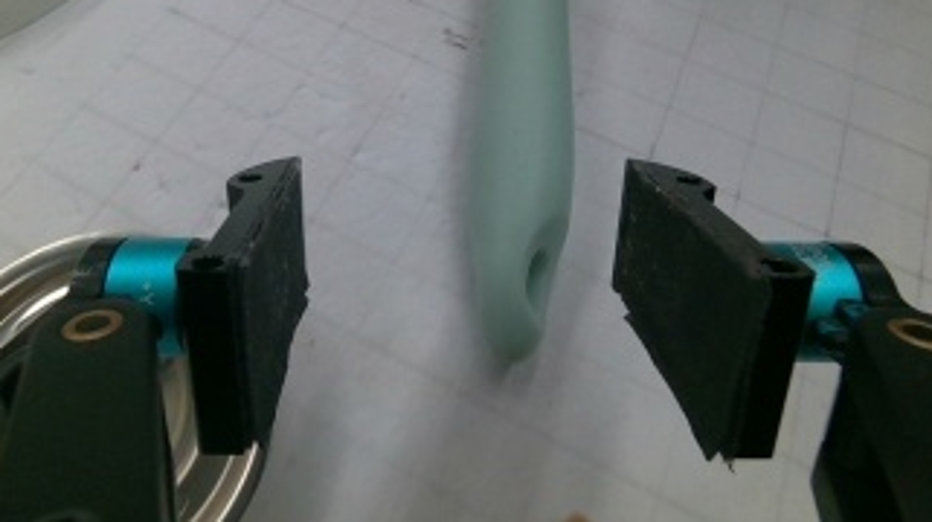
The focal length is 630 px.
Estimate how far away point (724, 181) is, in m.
0.168
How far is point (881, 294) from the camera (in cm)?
7.5
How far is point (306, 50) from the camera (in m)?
0.182
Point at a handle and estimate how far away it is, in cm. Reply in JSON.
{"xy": [521, 140], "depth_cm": 14.6}
